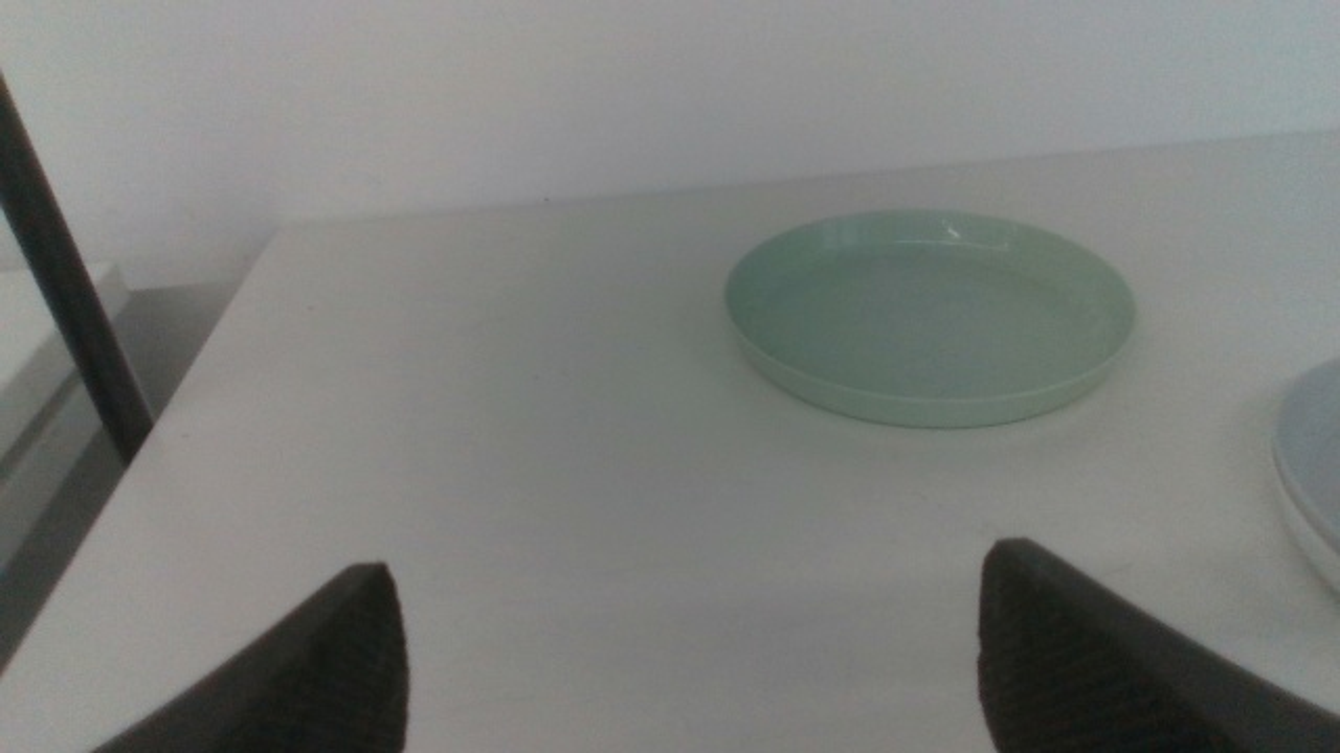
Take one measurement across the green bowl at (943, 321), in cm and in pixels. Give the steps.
Real span ≈ 18.4 cm
Edge pixels: (731, 318), (1133, 318)
Apparent span = 1133 − 731 = 402 px
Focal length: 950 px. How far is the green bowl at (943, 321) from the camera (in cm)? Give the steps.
Distance from the camera = focal length × real span / apparent span = 950 × 18.4 / 402 = 43.5 cm
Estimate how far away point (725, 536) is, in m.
0.35
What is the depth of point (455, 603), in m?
0.33
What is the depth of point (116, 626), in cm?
33.0
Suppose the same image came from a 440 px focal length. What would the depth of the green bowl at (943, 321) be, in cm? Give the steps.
Distance from the camera = focal length × real span / apparent span = 440 × 18.4 / 402 = 20.1 cm
